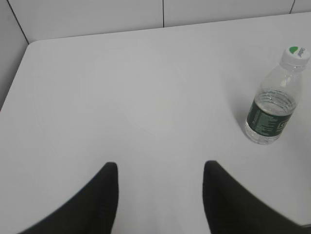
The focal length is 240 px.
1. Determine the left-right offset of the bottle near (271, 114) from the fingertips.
right: 6.5in
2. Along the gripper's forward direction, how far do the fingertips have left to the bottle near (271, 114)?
9.1in
